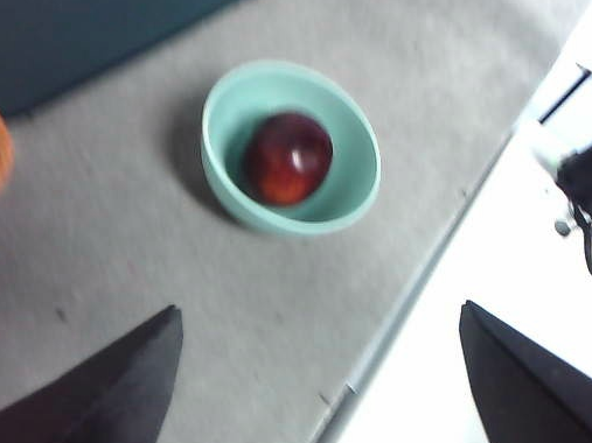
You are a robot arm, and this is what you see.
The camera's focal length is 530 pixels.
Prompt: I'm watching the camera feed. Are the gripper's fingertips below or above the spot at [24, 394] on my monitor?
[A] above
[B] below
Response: A

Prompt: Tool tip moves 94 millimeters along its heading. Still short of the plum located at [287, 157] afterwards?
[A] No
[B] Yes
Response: B

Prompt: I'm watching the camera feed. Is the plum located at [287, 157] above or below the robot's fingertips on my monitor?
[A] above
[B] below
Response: A

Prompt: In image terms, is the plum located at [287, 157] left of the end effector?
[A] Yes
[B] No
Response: A

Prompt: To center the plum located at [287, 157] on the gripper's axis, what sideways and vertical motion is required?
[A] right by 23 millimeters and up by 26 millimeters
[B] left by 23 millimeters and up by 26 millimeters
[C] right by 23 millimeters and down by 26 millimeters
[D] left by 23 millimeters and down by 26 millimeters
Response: D

